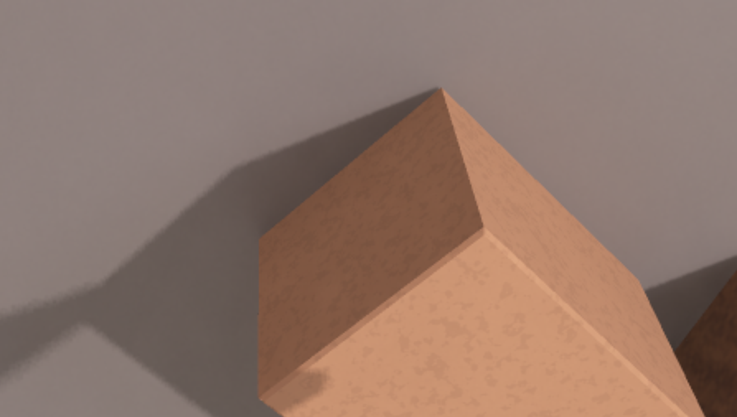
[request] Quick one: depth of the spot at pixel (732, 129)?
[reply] 0.24m
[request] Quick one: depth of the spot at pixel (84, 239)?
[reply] 0.24m
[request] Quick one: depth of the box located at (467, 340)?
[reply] 0.20m
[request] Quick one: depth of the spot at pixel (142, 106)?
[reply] 0.23m
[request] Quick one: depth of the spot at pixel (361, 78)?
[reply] 0.23m
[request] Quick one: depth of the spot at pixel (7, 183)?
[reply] 0.23m
